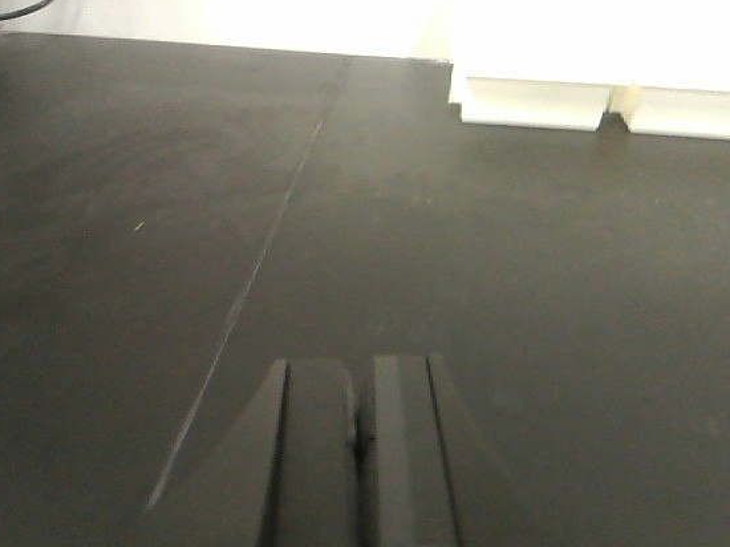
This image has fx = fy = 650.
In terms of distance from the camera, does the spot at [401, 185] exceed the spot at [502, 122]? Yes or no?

no

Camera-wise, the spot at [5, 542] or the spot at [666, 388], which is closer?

the spot at [5, 542]

